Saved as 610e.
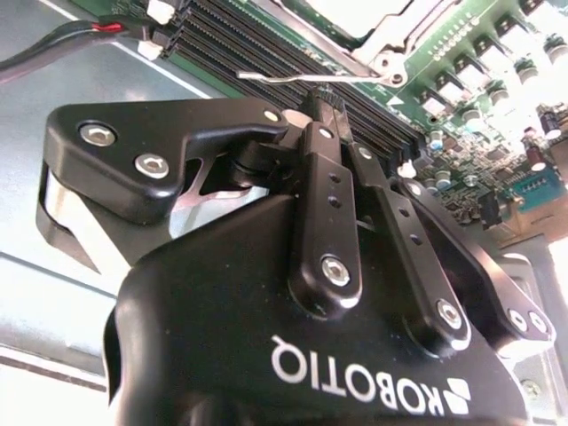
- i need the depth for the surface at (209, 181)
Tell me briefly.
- Roughly 10.3 cm.
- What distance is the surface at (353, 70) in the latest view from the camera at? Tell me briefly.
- Close to 16.8 cm.
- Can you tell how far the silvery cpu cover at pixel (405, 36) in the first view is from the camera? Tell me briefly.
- It's about 14.7 cm away.
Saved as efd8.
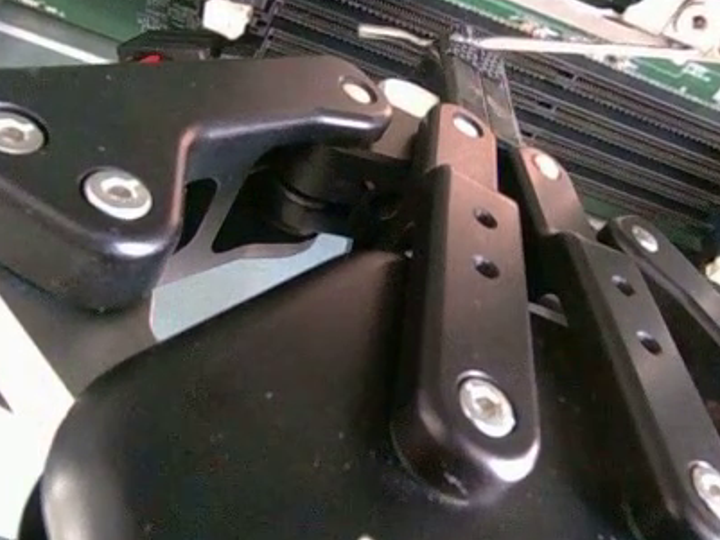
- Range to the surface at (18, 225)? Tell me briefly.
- Its depth is about 6.5 cm.
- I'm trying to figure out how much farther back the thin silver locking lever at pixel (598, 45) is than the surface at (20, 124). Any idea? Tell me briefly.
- Depth difference is 9.1 cm.
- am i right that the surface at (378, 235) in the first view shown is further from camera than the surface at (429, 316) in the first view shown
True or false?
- True.
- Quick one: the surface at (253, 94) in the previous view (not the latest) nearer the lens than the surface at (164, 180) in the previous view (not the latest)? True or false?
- False.
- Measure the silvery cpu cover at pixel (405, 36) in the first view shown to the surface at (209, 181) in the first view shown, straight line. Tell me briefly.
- Roughly 10.7 cm in a straight line.
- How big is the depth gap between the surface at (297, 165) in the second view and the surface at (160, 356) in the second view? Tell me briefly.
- That's about 4.0 cm.
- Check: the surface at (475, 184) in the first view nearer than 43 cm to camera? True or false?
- True.
